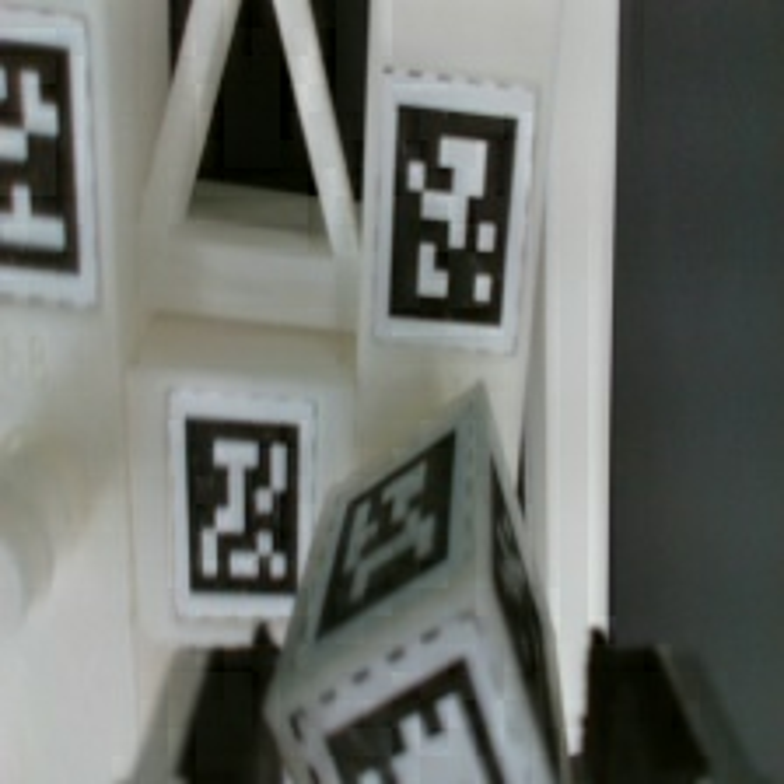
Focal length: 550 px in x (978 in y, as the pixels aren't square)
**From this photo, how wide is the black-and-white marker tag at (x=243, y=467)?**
Approx. 1.0 in

